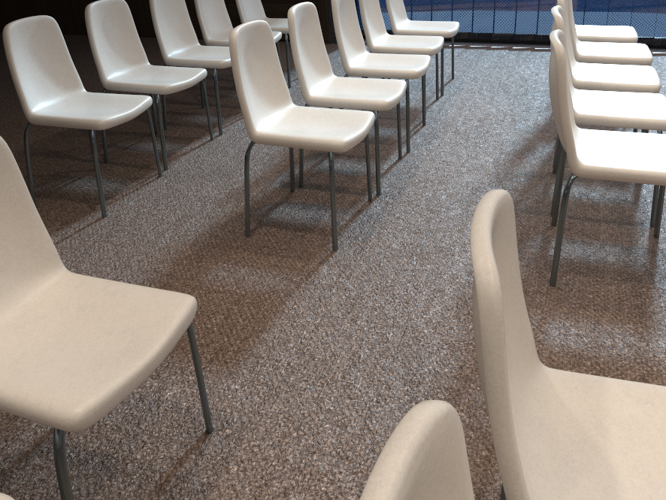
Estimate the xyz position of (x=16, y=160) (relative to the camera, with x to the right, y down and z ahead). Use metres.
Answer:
(-1.88, -0.53, 3.86)

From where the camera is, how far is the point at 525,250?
276 centimetres

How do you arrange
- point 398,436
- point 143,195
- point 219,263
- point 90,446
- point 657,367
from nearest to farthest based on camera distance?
1. point 398,436
2. point 90,446
3. point 657,367
4. point 219,263
5. point 143,195

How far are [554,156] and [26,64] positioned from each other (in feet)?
8.99

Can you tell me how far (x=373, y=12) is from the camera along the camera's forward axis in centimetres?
441

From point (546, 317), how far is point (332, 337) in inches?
29.3

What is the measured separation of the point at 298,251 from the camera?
9.23ft

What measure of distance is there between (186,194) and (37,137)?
5.05 feet

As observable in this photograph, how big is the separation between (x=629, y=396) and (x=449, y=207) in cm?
188

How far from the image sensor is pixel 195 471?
182cm

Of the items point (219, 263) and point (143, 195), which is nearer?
point (219, 263)

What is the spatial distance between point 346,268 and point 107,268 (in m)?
0.98

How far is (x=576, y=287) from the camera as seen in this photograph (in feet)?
8.25

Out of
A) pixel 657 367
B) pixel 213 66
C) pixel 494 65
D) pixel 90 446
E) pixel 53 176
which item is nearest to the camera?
pixel 90 446

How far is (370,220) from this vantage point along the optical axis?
3043 millimetres

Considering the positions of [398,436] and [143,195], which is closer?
[398,436]

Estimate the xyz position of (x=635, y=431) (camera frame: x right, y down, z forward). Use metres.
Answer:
(0.55, 0.32, 1.26)

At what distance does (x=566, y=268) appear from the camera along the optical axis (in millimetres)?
2630

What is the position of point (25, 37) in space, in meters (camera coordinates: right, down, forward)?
(-1.50, -1.03, 3.08)

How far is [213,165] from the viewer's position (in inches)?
146

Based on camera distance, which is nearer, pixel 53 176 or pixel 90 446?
pixel 90 446

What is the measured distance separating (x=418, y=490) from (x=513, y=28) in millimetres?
6237

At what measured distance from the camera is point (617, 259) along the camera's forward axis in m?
2.68
